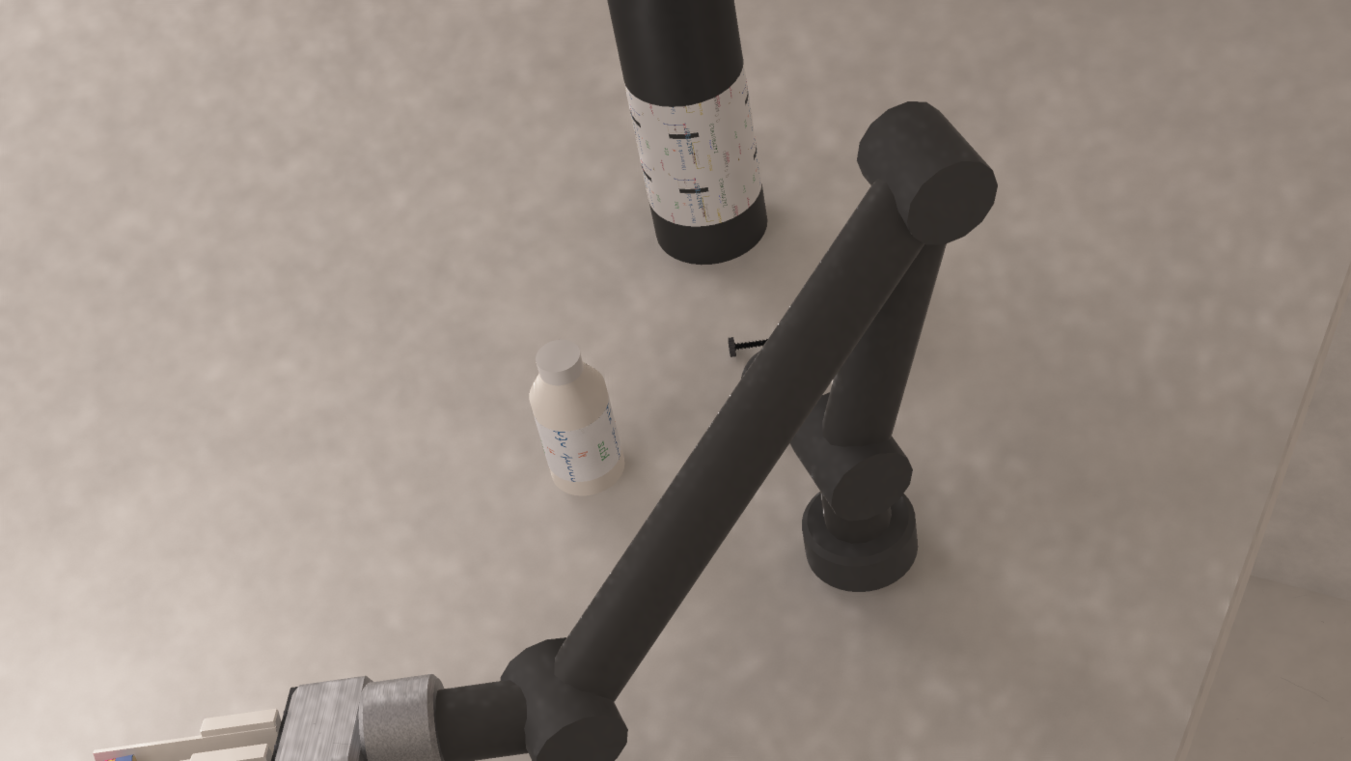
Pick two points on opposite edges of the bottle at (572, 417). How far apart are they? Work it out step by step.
Real size ≈ 5.1 cm
Edge pixels: (538, 427), (611, 407)
Size in pixels = √((611 - 538)² + (427 - 407)²) = 76 px
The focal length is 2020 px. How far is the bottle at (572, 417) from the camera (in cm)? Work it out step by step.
Distance from the camera = focal length · real size / size in pixels = 2020 · 5.1 / 76 = 135.6 cm
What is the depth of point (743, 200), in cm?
151.3
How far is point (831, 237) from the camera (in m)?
1.546
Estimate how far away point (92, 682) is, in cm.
135.2
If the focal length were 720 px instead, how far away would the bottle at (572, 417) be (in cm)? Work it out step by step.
Distance from the camera = focal length · real size / size in pixels = 720 · 5.1 / 76 = 48.3 cm
